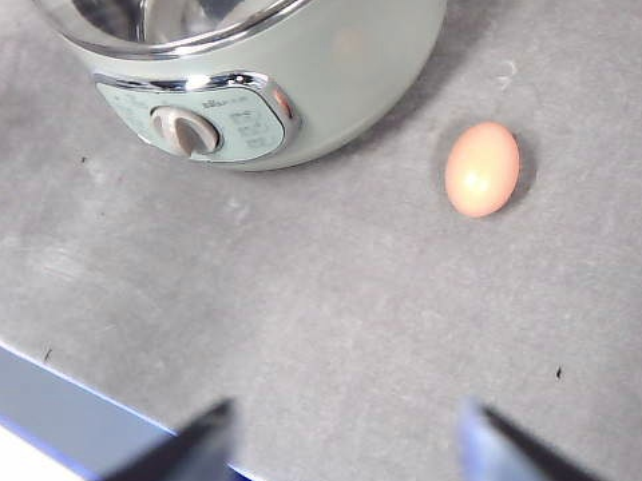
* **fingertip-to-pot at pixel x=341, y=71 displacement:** 0 cm left, 7 cm up and 25 cm forward
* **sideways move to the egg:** 8 cm right
